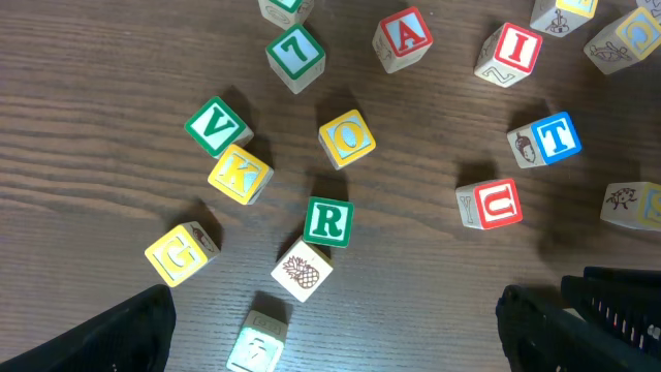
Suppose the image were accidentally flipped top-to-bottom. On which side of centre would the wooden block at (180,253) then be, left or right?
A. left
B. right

A.

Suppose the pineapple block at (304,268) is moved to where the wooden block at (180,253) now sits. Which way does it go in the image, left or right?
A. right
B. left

B.

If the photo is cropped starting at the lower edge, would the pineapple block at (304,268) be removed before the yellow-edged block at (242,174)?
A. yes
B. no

A.

